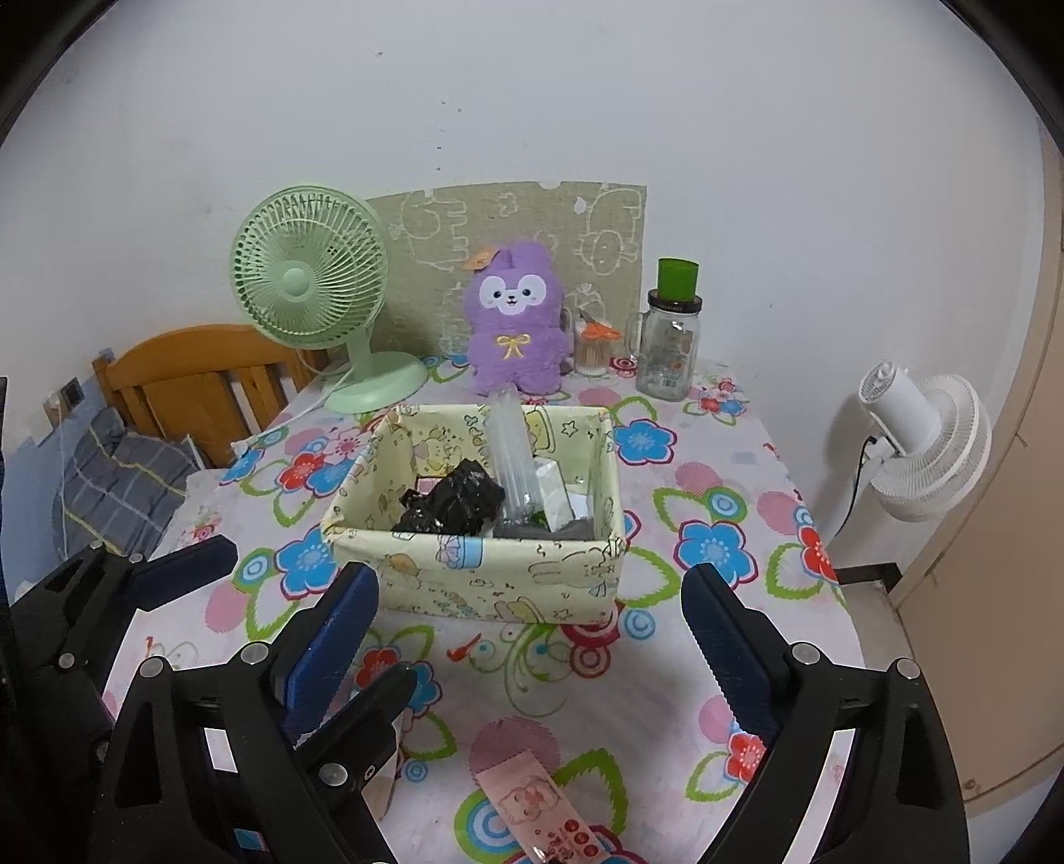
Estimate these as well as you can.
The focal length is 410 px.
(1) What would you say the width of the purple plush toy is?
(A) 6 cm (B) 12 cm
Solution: B
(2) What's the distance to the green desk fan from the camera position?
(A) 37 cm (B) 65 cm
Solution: A
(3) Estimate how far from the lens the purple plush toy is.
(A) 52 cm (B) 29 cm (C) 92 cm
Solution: A
